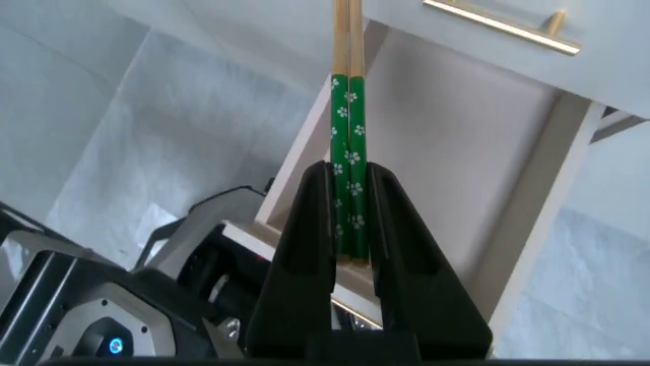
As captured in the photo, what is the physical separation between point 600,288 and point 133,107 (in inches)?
55.20

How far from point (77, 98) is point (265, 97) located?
1.933 feet

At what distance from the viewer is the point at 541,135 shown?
0.488m

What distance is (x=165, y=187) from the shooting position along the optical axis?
1050 millimetres

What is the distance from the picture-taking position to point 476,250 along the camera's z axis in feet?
1.708

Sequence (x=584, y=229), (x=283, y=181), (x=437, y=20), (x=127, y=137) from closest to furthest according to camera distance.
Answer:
(x=437, y=20) → (x=283, y=181) → (x=584, y=229) → (x=127, y=137)

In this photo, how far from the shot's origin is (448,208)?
0.538m

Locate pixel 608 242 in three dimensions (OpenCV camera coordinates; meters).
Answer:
(0.680, 0.145, 0.781)

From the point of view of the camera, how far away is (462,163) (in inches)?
20.94

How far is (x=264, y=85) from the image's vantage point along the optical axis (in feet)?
3.248

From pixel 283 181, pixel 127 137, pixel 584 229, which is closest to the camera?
pixel 283 181

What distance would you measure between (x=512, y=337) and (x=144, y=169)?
1.152 m

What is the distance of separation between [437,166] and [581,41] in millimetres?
299

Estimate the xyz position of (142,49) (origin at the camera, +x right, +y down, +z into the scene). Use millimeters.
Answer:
(-580, -425, 1063)

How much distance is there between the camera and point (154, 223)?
1059 mm

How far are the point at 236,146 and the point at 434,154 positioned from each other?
63.6cm

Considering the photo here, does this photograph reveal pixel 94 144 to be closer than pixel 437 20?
No

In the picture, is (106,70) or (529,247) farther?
(106,70)

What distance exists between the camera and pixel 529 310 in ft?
2.620

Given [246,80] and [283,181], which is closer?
[283,181]

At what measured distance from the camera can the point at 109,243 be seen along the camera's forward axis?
3.603ft

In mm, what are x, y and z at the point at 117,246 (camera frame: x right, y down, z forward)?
(-680, 216, 1092)

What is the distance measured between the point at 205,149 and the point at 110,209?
406mm
